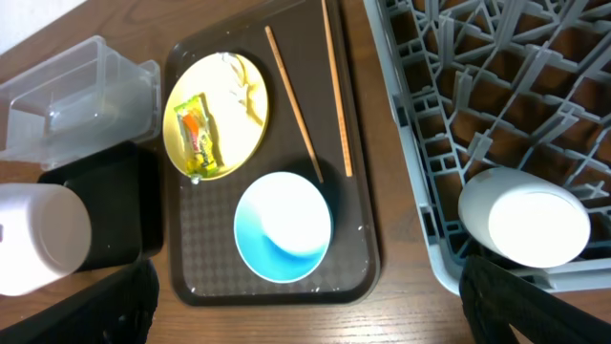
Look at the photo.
the blue bowl @ 283,223 is the destination; in depth from the camera, the white cup @ 525,218 goes farther
Taking the blue bowl @ 283,223 as reference, the white cup @ 525,218 appears on the right side in the photo.
